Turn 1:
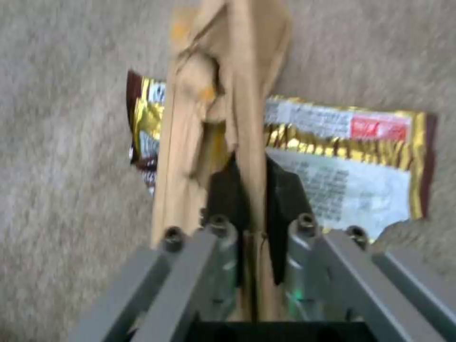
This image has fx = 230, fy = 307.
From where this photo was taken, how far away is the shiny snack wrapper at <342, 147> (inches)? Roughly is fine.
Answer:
6 inches
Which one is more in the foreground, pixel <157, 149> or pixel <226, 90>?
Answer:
pixel <226, 90>
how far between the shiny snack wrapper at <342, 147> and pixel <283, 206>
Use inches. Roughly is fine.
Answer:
3 inches
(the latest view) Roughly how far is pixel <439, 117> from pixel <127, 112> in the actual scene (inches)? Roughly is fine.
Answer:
8 inches
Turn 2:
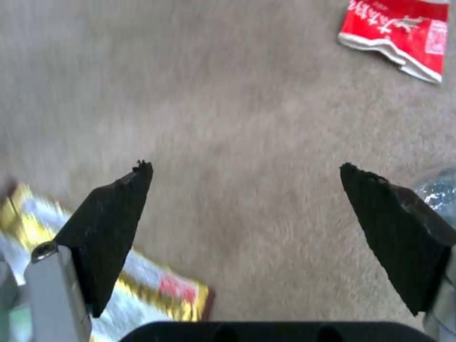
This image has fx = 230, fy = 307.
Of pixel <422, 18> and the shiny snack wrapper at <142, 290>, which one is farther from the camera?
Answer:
pixel <422, 18>
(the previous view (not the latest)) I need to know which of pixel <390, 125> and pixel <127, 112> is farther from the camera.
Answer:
pixel <127, 112>
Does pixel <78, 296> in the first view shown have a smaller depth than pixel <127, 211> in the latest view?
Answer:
nope
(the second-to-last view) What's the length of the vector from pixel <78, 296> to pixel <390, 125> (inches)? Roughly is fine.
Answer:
9 inches
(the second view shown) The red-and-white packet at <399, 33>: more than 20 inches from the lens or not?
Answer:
nope
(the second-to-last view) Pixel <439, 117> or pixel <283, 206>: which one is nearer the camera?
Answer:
pixel <283, 206>
